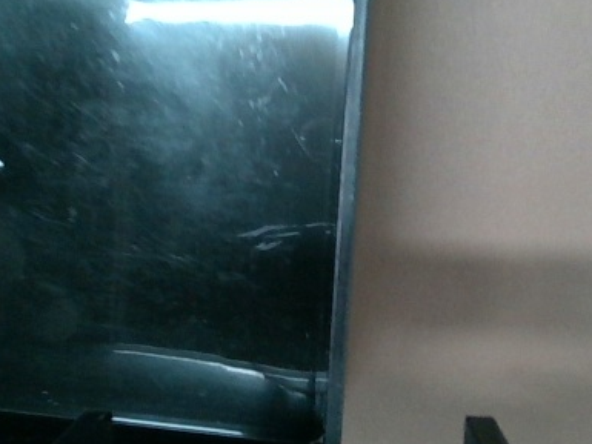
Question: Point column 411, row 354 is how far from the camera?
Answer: about 24.5 centimeters

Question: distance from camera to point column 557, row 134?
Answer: about 22.4 centimeters

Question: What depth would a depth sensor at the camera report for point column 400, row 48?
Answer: about 23.1 centimeters

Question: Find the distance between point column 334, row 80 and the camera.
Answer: about 23.7 centimeters

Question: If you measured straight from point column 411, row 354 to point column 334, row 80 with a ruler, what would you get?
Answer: about 11.6 centimeters

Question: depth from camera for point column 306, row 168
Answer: about 24.3 centimeters

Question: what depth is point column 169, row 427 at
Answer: about 25.9 centimeters

